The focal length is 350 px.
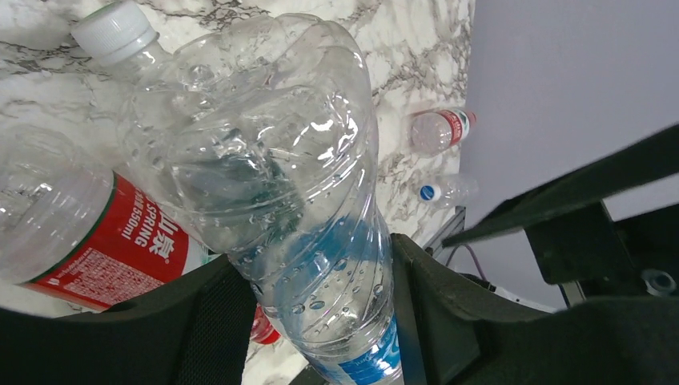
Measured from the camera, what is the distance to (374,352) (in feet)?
0.458

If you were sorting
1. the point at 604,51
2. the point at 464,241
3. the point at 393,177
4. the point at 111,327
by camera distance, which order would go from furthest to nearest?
the point at 604,51 → the point at 393,177 → the point at 464,241 → the point at 111,327

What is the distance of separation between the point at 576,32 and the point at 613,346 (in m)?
0.783

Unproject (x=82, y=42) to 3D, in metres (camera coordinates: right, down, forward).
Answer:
(-0.118, -0.070, 0.156)

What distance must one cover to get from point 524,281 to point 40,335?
952 millimetres

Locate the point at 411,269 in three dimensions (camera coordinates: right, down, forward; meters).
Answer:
(0.021, 0.022, 0.104)

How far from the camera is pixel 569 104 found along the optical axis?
67.0 centimetres

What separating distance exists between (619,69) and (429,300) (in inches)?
29.50

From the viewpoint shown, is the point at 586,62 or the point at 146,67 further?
the point at 586,62

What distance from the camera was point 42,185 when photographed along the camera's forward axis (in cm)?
13.4

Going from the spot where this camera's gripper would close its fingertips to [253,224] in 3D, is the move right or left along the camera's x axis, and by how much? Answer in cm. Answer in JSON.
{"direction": "left", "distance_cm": 1.9}

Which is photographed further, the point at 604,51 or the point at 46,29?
the point at 604,51

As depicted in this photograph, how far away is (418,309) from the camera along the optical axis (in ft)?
0.312

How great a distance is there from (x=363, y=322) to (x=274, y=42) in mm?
104

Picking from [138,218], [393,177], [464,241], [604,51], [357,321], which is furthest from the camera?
[604,51]

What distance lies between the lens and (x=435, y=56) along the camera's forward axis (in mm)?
566

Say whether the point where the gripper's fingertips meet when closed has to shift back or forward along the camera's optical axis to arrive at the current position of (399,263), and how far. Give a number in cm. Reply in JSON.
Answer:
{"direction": "back", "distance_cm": 2.7}

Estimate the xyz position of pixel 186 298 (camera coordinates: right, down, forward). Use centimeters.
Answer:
(-3.5, 2.3, 7.8)

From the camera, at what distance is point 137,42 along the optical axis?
16.1cm

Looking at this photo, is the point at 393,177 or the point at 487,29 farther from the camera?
the point at 487,29

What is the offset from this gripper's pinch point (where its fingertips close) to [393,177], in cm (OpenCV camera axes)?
(8.4, -4.8, 37.4)

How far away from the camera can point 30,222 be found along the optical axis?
0.428ft

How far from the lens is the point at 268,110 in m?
0.101

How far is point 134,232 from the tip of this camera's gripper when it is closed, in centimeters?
9.1

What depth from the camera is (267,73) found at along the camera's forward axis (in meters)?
0.111

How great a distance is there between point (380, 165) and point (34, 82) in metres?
0.373

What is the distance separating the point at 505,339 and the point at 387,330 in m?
0.099
